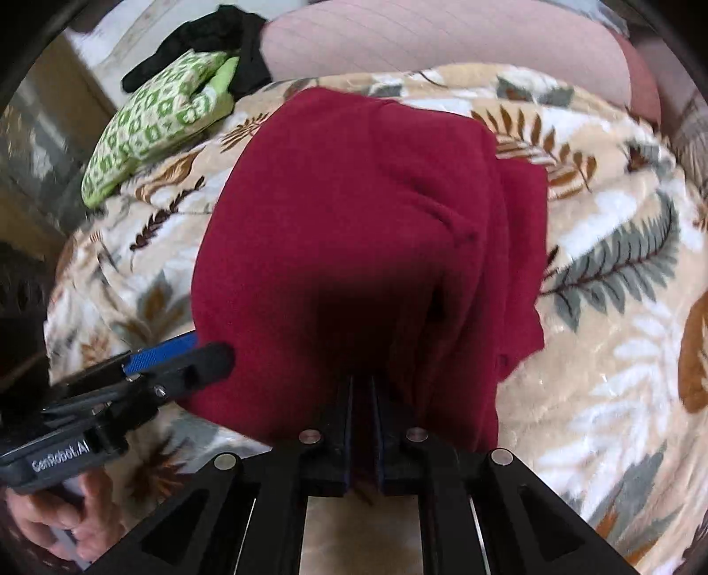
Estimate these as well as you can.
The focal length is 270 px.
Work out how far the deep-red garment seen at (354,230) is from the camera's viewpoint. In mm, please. 126 millimeters, roughly.
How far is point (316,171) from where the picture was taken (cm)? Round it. About 14 centimeters.
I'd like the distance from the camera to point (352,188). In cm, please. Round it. It's roughly 13 centimeters from the lens.
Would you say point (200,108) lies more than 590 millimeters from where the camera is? No.
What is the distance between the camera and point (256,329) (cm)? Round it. The camera is 13 centimeters from point (256,329).
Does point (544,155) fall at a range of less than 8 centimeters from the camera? No.
